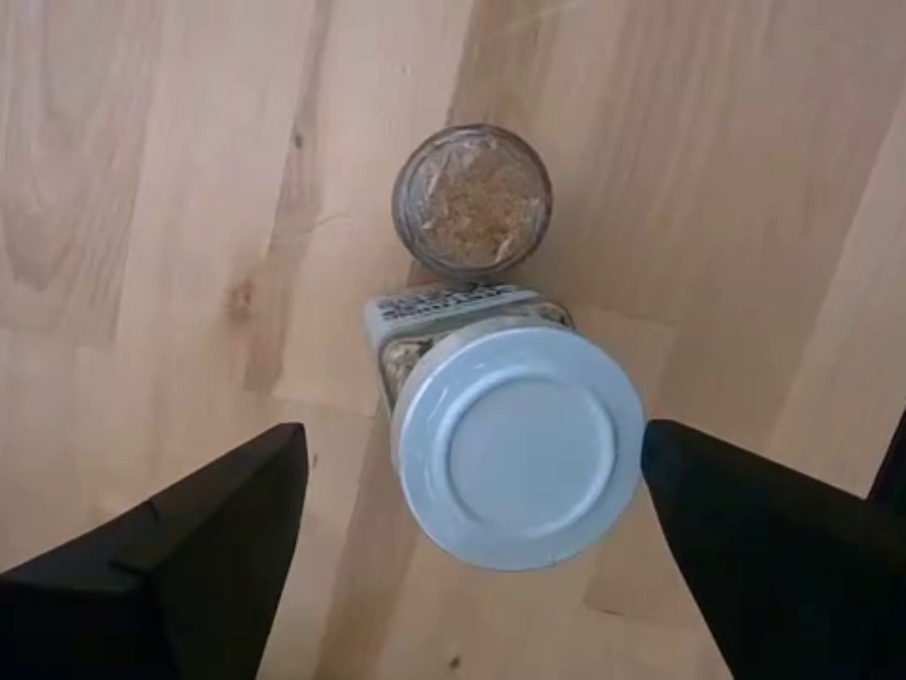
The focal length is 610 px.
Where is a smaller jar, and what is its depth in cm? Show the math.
Location: (474, 195)
Edge pixels: (400, 239), (543, 162)
Size in the image = √((543 - 400)² + (239 - 162)²) = 162 px
Actual size ≈ 3.9 cm
Distance from the camera = focal length · actual size / size in the image = 610 · 3.9 / 162 = 14.7 cm
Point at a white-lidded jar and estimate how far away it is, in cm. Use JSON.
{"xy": [516, 448], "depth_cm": 10.4}
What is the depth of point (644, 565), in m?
0.230
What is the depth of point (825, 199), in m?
0.199
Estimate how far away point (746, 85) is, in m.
0.192
